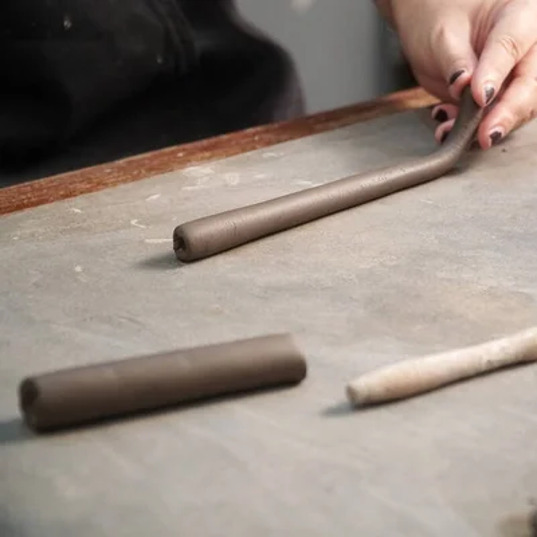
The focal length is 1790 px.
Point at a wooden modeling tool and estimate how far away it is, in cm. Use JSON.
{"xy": [473, 361], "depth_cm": 84.3}
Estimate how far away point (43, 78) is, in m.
1.21
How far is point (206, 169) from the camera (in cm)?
108.0
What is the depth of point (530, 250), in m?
0.96
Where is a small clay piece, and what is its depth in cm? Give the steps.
Pixel: (159, 380)
Opposite edges: (22, 404), (304, 356)
Size in pixels = √((304 - 22)² + (404 - 356)²) = 286 px
Physical size ≈ 13.1 cm
Depth = focal length · physical size / size in pixels = 1790 · 13.1 / 286 = 82.0 cm
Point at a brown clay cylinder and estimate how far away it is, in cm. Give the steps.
Pixel: (324, 196)
Opposite edges: (176, 253), (474, 134)
Size in pixels = √((474 - 176)² + (253 - 134)²) = 321 px
Physical size ≈ 17.8 cm
Depth = focal length · physical size / size in pixels = 1790 · 17.8 / 321 = 99.3 cm
